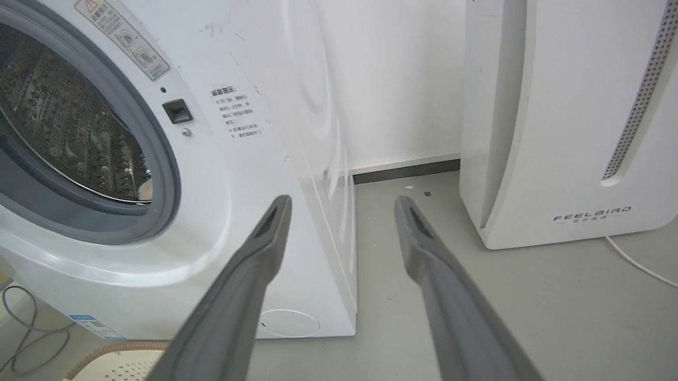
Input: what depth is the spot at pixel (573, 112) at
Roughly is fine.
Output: 36 cm
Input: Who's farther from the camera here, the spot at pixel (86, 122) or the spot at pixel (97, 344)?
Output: The spot at pixel (97, 344)
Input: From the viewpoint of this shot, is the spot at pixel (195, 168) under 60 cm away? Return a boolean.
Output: True
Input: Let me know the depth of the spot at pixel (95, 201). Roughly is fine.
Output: 44 cm
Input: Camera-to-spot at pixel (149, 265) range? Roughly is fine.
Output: 42 cm
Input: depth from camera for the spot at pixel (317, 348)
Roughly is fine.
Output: 51 cm
